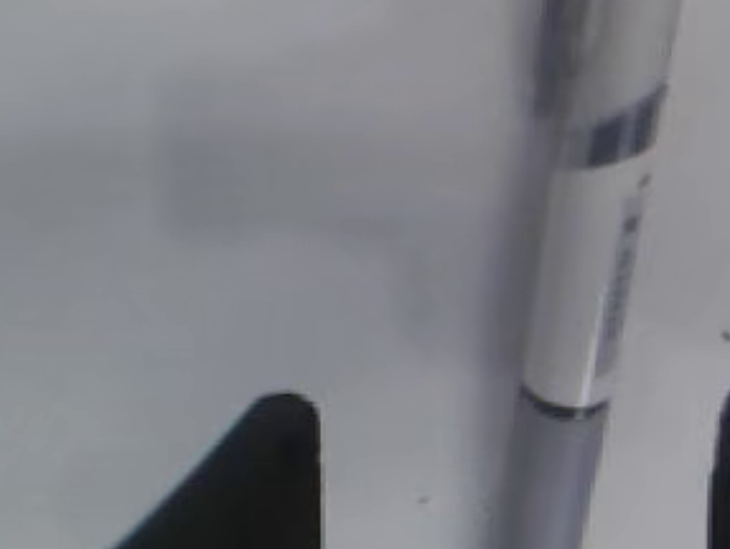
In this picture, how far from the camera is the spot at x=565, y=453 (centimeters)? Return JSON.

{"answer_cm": 15.6}

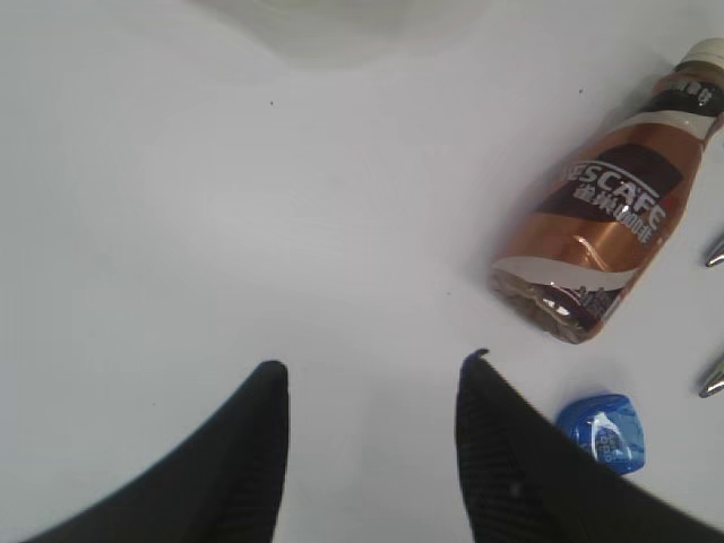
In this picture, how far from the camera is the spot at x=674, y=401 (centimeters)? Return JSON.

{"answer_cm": 29.6}

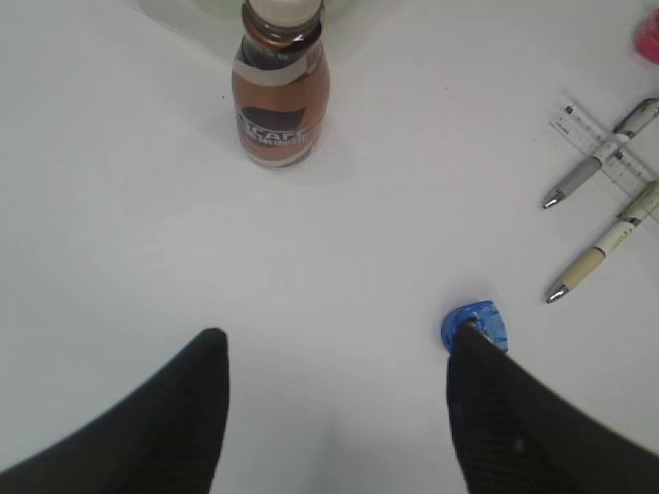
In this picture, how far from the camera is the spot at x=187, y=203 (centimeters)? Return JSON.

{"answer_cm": 34.6}

